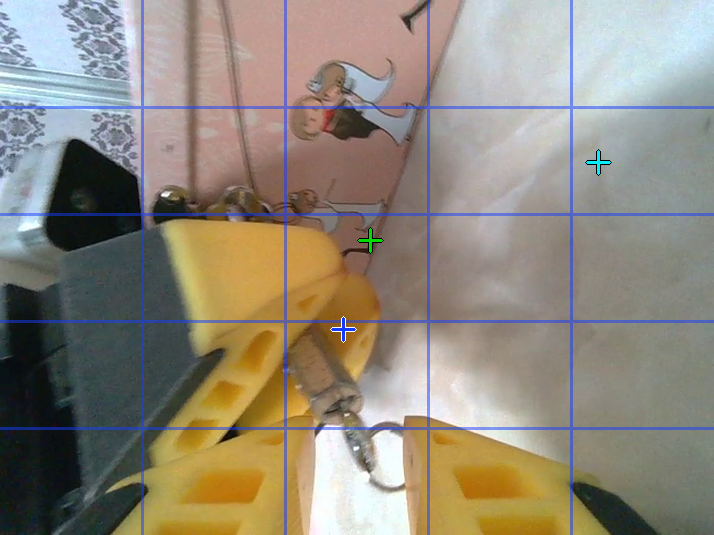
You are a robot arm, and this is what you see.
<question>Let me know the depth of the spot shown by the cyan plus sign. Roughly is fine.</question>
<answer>Close to 8 centimeters.</answer>
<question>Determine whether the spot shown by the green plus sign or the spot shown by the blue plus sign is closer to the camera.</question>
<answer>It looks like the spot shown by the blue plus sign is nearer.</answer>
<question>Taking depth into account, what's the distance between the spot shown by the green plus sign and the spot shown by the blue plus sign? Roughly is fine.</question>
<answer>I'd say 6 centimeters.</answer>
